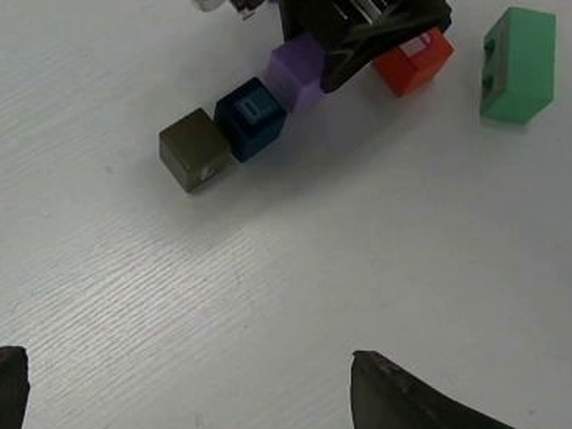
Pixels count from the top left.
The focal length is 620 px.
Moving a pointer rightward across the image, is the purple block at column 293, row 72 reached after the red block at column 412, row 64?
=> no
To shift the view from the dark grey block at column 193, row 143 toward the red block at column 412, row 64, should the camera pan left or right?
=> right
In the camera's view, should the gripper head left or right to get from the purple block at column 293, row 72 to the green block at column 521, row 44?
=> right
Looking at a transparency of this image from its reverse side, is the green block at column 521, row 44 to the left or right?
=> left
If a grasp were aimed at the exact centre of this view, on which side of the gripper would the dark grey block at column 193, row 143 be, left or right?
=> left
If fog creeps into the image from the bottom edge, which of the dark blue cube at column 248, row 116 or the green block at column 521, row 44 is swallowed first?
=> the dark blue cube
